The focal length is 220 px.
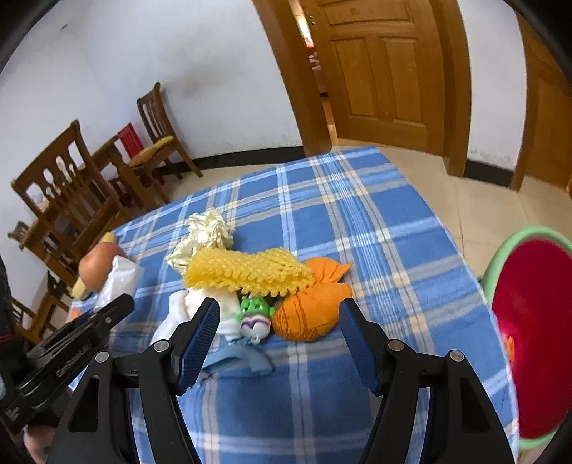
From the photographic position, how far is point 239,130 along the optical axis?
137.0 centimetres

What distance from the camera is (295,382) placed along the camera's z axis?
0.123 m

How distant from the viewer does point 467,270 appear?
0.129 m

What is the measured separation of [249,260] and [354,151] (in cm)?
23.5

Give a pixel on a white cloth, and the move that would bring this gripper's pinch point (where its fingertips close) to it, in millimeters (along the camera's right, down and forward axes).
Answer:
[226, 312], offset (-41, 13, 23)

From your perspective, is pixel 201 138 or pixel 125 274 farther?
pixel 201 138

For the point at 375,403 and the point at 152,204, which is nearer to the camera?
the point at 375,403

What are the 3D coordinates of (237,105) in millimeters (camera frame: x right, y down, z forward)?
(-280, -896, 1201)

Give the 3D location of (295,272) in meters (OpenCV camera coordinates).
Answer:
(0.009, 0.018, 0.140)

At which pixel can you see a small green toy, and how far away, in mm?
(255,315), 141 mm

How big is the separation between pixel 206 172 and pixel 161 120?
24.74 inches

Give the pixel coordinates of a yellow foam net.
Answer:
(247, 273)

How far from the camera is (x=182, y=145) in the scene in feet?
5.484

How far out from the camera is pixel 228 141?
148.8cm

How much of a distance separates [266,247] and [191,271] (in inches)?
3.53

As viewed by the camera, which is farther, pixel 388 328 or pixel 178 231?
pixel 178 231

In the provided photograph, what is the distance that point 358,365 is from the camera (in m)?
0.080

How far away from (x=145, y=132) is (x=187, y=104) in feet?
2.124

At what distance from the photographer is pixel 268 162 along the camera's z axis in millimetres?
1501

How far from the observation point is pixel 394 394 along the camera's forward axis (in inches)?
1.94
